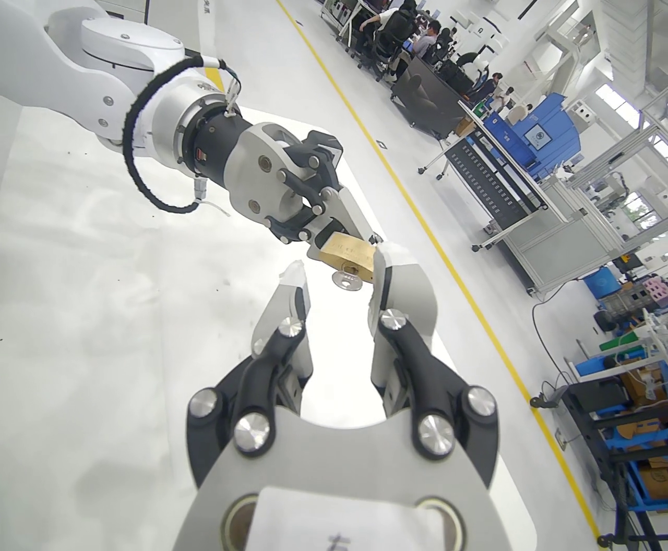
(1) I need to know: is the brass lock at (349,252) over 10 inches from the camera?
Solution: no
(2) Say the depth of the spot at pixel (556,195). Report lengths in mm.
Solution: 2511 millimetres
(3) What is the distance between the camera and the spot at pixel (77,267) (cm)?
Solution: 25.7 centimetres
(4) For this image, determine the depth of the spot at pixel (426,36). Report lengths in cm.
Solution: 410.9 centimetres
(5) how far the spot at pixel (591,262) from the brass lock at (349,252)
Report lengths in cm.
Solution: 330.8 centimetres
